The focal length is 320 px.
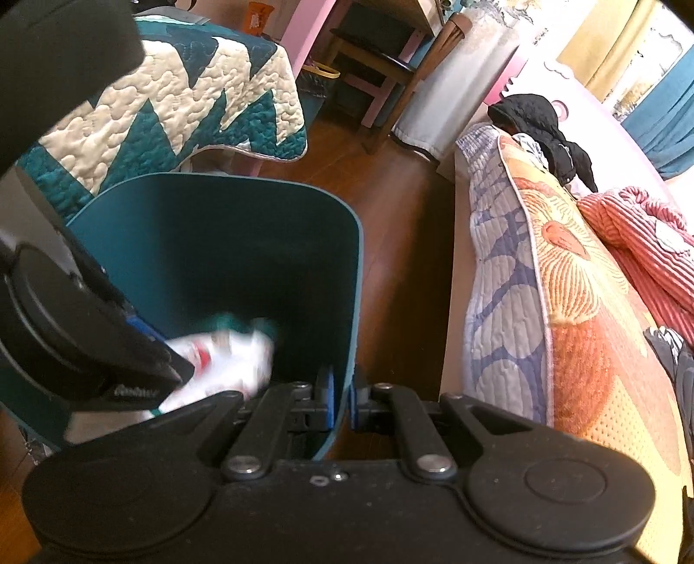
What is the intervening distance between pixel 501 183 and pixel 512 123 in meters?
0.709

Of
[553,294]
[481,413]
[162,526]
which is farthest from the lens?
[553,294]

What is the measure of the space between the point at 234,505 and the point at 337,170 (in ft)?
3.588

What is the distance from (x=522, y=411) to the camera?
0.201m

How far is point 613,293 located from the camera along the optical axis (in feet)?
0.891

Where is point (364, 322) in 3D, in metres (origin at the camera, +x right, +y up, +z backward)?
(0.050, -0.056, -0.651)

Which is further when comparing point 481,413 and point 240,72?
point 240,72

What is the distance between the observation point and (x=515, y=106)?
3.225 ft

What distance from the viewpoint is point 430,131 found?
151.5cm

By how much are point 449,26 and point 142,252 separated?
4.181 feet

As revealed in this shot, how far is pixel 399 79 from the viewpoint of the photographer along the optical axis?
106.1cm

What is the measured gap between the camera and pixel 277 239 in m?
0.228

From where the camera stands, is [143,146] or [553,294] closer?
[553,294]

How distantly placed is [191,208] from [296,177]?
0.734m

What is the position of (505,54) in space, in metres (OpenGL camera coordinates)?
(0.818, 1.182, -1.103)

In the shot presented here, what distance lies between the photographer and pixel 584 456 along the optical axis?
4.8cm

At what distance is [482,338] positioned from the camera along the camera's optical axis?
0.301 m

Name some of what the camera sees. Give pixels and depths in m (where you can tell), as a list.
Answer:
- floral quilt [542, 282]: 0.268 m
- blurred bag [230, 360]
